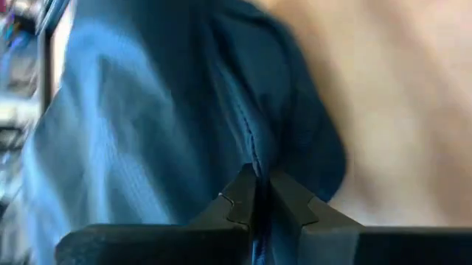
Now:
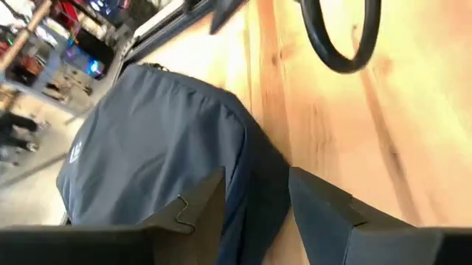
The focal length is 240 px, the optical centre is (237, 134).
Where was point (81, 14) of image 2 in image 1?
out of view
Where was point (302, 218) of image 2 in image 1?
on the gripper
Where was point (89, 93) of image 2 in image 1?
hidden
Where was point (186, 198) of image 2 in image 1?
on the gripper
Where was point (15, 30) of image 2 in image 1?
out of view
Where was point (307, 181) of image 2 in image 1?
on the gripper
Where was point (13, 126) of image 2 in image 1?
out of view
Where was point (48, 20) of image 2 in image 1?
out of view
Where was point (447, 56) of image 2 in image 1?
out of view
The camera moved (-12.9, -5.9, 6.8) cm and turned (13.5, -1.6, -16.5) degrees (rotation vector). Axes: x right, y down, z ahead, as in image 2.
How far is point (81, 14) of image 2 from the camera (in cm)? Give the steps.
Match in image 1: out of view, so can't triangulate
Estimated depth ≈ 350.3 cm
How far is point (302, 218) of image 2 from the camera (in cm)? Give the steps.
Match in image 1: it moves with the camera, so can't triangulate
Estimated depth ≈ 8.8 cm
